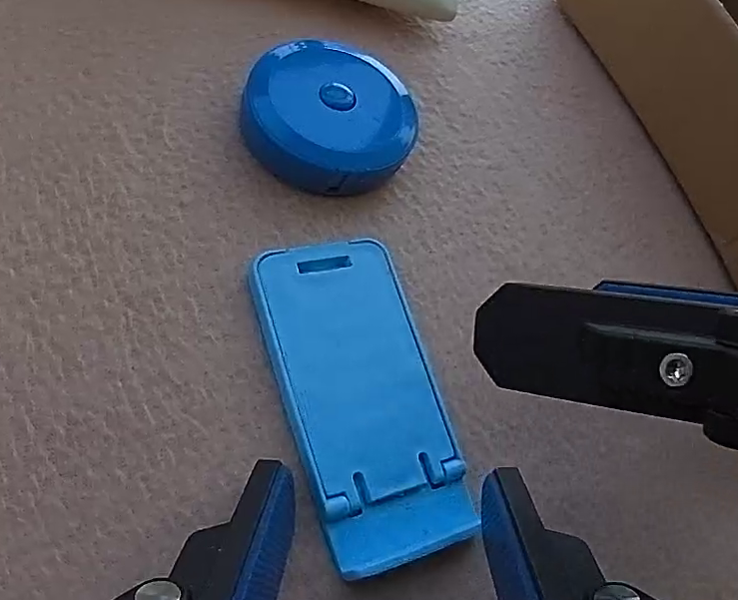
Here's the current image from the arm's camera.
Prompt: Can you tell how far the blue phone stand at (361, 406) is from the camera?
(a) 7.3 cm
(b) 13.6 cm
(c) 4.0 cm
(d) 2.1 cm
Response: (b)

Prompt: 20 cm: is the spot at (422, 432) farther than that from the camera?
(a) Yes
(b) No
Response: (b)

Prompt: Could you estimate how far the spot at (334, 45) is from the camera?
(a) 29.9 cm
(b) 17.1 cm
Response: (b)

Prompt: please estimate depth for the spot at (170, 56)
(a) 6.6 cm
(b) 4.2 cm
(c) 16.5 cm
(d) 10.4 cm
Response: (c)

